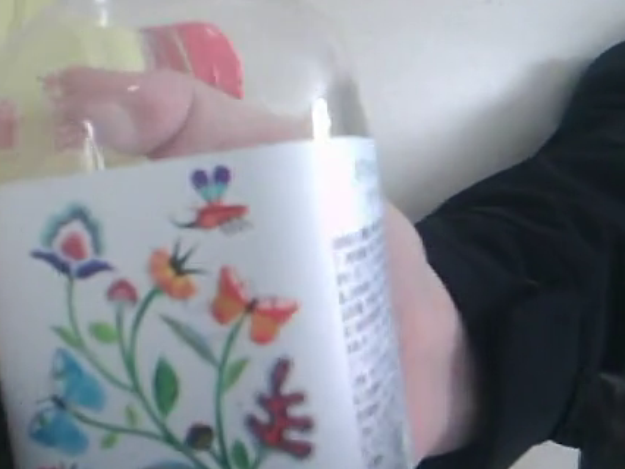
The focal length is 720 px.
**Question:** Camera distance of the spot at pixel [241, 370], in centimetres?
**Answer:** 9.2

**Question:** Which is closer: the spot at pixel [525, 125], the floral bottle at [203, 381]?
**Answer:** floral bottle at [203, 381]

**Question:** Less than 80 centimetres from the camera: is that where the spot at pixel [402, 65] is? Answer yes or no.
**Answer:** Yes

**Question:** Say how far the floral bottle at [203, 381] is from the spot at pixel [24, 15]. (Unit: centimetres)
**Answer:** 11.4

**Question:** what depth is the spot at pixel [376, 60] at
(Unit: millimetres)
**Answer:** 327

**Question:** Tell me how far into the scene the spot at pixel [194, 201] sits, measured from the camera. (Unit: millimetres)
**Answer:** 90

